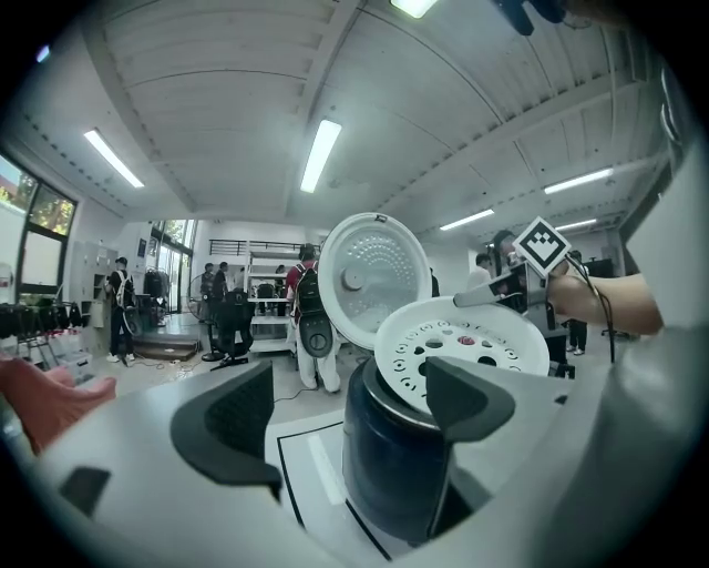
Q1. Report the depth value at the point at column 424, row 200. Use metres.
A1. 2.95 meters

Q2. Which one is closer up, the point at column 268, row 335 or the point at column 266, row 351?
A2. The point at column 266, row 351

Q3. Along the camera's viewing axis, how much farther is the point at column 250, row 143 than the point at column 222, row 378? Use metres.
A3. 1.38 meters

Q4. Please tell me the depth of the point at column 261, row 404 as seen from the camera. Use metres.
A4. 0.06 meters

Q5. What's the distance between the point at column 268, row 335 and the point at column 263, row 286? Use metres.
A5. 1.00 meters

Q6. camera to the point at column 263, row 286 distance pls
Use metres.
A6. 2.69 meters

